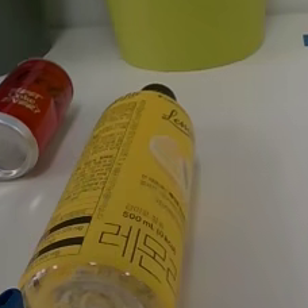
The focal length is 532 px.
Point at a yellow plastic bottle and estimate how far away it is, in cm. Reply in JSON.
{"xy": [122, 226], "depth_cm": 21.5}
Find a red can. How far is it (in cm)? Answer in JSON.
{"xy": [19, 119], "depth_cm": 35.5}
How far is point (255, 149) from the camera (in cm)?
38.3
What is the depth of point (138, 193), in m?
0.238
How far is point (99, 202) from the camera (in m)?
0.228
